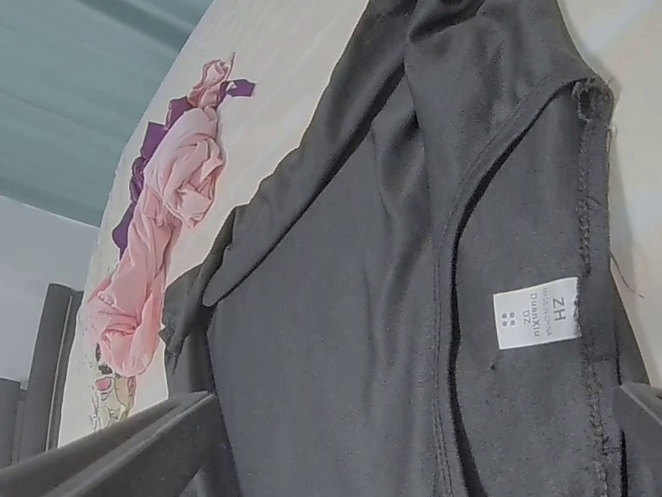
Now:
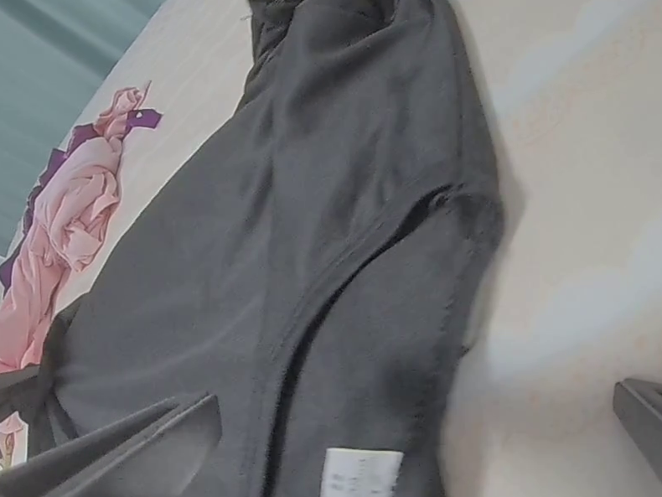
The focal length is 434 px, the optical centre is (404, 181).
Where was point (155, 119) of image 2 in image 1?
[249, 88]
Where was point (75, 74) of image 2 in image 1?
[145, 46]
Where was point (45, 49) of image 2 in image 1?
[117, 29]
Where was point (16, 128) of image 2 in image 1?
[96, 106]
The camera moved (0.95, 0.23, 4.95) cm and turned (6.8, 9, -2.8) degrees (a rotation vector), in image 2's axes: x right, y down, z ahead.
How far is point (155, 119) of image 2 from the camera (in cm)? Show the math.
In image 1: (249, 88)
Lens distortion: too large to triangulate
Estimated depth: about 44.2 cm
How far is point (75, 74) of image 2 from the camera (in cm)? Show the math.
In image 1: (145, 46)
Lens distortion: too large to triangulate
Estimated depth: about 147.0 cm
